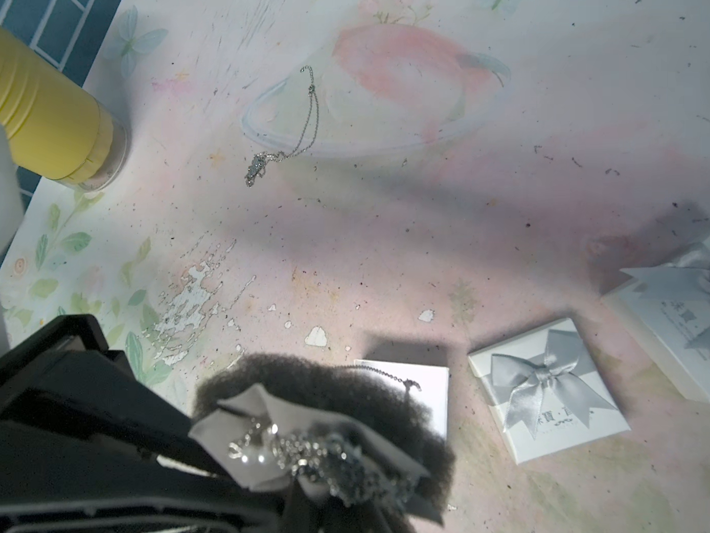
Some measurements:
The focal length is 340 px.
Quick check: how far is the spot at pixel <322, 164> from the spot at pixel <227, 143>, in m? Reply in plain English.
Answer:
A straight line from the spot at pixel <322, 164> to the spot at pixel <227, 143> would be 0.126 metres long.
How much distance separates the camera from the spot at pixel <594, 461>, in m? Reply in plain English.
Answer:
The range from the camera to the spot at pixel <594, 461> is 0.264 metres.
In terms of depth, which comes first from the camera: the spot at pixel <522, 163> or the spot at pixel <535, 490>? Reply in plain English.
Answer:
Measured from the camera, the closer of the spot at pixel <522, 163> and the spot at pixel <535, 490> is the spot at pixel <535, 490>.
How far off is the spot at pixel <322, 164> from whoever took this picture, in m? Reply in plain English.
Answer:
The camera is separated from the spot at pixel <322, 164> by 0.358 metres.
What is the depth value of the spot at pixel <590, 318>, in m? Reply in plain English.
Answer:
The range from the camera to the spot at pixel <590, 318> is 0.283 metres.
